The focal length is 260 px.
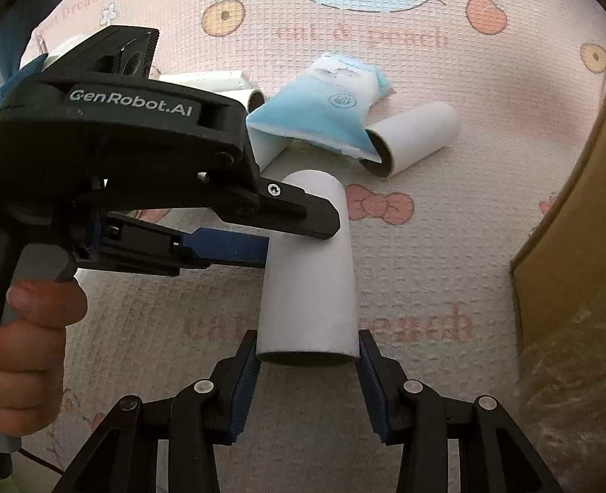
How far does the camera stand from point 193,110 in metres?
0.06

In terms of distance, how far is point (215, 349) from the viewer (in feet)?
0.45

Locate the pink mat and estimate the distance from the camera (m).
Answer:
[455,218], 0.163 m

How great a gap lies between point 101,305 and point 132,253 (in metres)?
0.10

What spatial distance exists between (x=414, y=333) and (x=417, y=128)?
164 millimetres

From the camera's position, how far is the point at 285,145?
0.745 feet

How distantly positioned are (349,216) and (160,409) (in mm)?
157

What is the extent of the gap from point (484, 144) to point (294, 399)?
0.939ft

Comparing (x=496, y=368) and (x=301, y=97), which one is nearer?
(x=496, y=368)

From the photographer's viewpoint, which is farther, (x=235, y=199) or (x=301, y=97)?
(x=301, y=97)

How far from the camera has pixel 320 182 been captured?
153mm

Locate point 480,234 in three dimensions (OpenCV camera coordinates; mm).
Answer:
(123, -10, 152)

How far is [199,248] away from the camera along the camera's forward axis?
0.13 meters

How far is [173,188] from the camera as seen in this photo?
0.243 ft

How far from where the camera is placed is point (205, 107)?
6.7cm

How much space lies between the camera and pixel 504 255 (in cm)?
14.0

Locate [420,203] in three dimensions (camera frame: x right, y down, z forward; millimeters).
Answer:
(85, -32, 175)

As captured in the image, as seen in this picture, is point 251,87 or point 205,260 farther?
point 251,87
